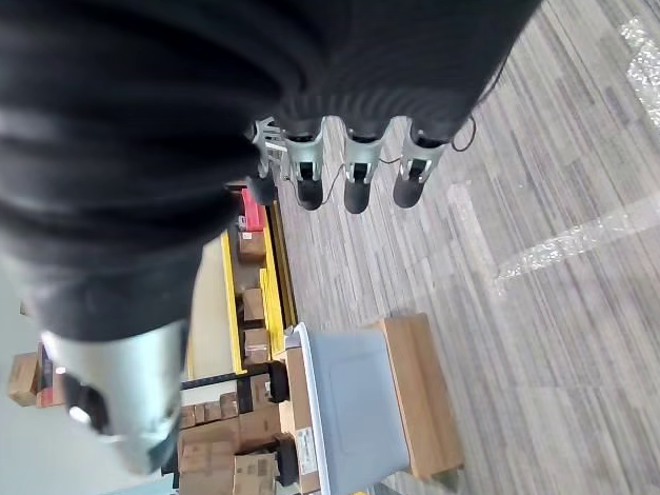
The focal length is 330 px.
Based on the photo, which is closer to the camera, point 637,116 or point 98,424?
point 98,424

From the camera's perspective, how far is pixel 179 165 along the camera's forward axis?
61 millimetres

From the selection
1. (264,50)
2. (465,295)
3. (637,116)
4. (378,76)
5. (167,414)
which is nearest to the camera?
(264,50)

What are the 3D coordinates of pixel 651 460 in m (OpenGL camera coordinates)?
(0.637, -0.423, -0.659)

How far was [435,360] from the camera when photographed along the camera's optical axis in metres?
1.228

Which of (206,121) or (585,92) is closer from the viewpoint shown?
(206,121)

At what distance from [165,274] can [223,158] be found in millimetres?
29

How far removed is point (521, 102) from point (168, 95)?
1029mm

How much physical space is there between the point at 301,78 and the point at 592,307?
3.014ft

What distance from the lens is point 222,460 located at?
233.6 centimetres

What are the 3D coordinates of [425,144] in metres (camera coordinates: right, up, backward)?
(0.040, 0.042, -0.144)

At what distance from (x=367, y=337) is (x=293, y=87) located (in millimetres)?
1180

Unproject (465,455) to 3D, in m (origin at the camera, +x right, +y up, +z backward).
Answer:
(0.463, -0.712, -1.138)

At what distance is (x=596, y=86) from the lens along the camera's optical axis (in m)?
0.734

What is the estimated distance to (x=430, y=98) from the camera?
9.2 centimetres

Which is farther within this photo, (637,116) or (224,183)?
(637,116)

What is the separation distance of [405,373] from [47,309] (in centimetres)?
123.0

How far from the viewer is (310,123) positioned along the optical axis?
0.370 feet

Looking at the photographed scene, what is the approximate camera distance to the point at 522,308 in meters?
0.914

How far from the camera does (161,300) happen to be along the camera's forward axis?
77mm

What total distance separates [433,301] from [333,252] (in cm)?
91.3

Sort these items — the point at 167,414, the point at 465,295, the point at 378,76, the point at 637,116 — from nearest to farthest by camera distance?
the point at 378,76 → the point at 167,414 → the point at 637,116 → the point at 465,295

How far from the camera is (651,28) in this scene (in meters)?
0.639
